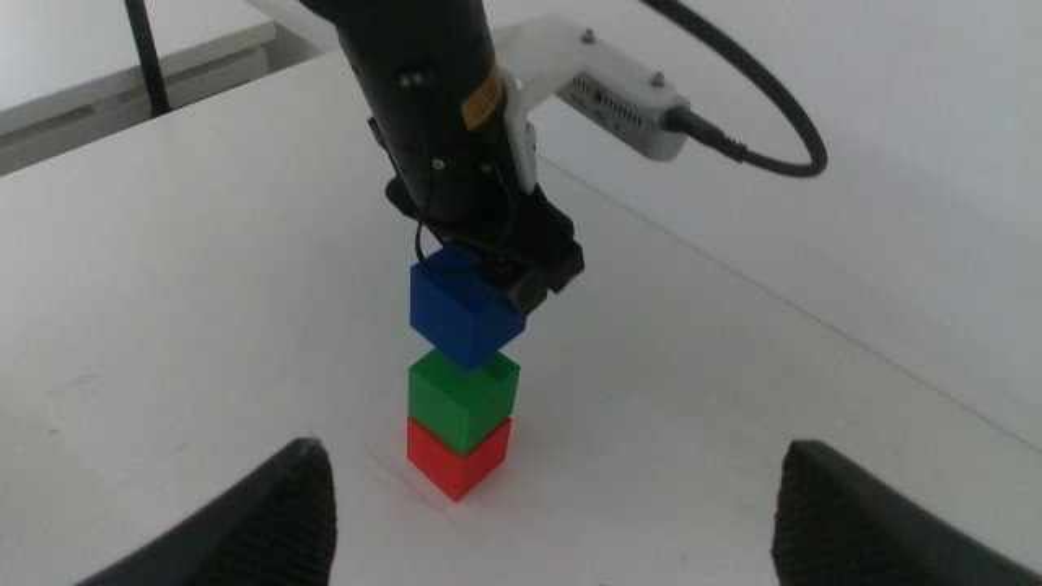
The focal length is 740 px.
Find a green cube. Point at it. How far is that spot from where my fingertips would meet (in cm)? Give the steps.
Where the fingertips would meet: pixel (562, 487), depth ≈ 11.9 cm
Green cube: pixel (461, 401), depth ≈ 43.8 cm
Forward = object depth - fingertip depth = 43.8 - 11.9 = 31.9 cm
Right of the fingertips ≈ -4.2 cm
Down from the fingertips ≈ 3.4 cm
Straight-line distance = √(forward² + right² + down²) = √(31.9² + (-4.2)² + 3.4²) = 32.4 cm
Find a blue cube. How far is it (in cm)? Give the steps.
Pixel: (461, 316)
Edge pixels: (422, 265), (494, 354)
Span in the image = √((494 - 422)² + (354 - 265)²) = 114 px
Physical span ≈ 6.4 cm
Distance from the camera = focal length × physical span / span in the image = 740 × 6.4 / 114 = 41.5 cm
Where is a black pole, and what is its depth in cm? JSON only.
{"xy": [147, 62], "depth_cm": 77.3}
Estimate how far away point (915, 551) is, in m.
0.084
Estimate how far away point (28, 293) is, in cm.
59.7
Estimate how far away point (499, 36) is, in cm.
32.2
